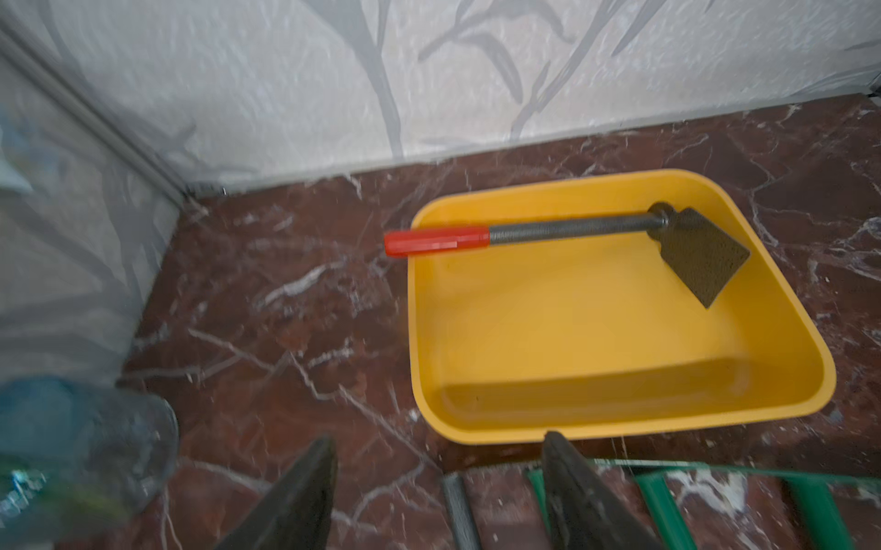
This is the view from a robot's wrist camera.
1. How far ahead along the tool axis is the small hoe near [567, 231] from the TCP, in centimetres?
27.2 cm
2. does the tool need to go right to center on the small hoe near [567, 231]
Yes
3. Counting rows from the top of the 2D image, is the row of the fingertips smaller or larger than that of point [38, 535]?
Smaller
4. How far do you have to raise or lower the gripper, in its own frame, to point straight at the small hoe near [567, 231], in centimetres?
Down 3.1 cm
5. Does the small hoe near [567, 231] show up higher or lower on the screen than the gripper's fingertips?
Higher
